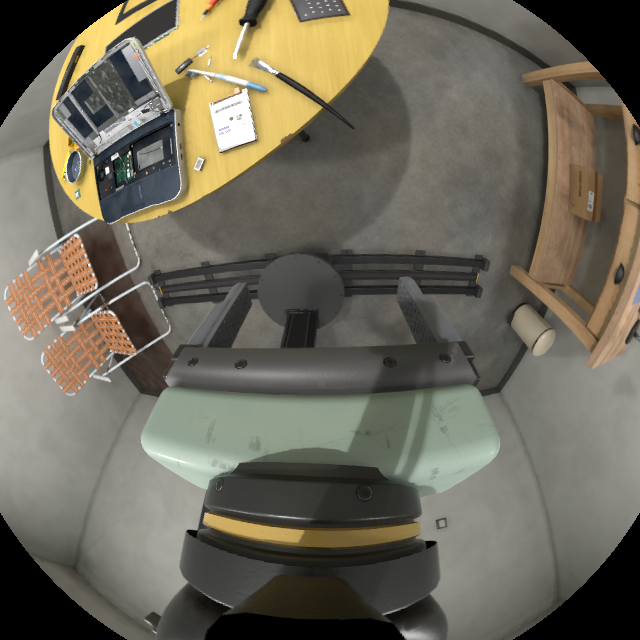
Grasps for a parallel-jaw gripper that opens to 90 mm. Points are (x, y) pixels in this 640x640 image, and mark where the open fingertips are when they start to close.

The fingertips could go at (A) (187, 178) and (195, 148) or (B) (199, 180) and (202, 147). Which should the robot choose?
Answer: B

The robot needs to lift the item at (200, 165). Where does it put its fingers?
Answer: [[197, 179], [203, 148]]

